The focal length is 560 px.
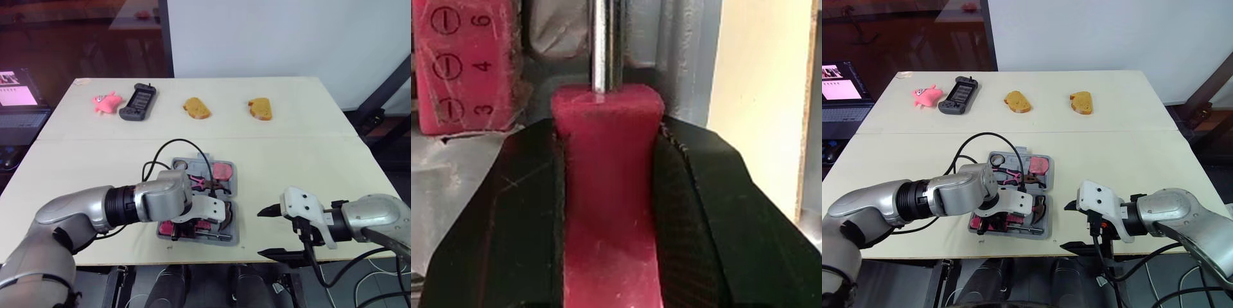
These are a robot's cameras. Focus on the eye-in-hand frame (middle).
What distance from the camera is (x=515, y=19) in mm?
90

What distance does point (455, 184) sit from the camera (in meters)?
0.099

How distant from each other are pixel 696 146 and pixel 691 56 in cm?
2.4

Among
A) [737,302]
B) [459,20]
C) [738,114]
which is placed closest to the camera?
[737,302]

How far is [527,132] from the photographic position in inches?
3.61

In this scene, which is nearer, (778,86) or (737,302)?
(737,302)

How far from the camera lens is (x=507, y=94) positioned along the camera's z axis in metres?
0.094

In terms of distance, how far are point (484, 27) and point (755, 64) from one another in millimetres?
70

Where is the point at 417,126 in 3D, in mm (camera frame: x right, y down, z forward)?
(-35, -5, 97)

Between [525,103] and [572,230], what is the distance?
0.90 inches

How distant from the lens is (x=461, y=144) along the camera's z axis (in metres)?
0.096

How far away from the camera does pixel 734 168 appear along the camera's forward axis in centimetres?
7.8

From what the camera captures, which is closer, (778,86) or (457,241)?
(457,241)

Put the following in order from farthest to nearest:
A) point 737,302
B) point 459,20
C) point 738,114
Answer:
1. point 738,114
2. point 459,20
3. point 737,302

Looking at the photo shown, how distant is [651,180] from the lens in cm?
9.4

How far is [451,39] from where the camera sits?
0.288 feet

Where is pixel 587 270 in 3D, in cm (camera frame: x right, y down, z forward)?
(-0.5, 1.9, 9.8)

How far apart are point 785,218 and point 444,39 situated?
0.186 feet

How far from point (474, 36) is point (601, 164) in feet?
0.096

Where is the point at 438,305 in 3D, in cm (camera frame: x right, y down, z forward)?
(-1.9, 1.6, 6.1)

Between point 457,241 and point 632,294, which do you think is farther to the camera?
point 632,294

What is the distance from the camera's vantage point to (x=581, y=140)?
0.296 ft
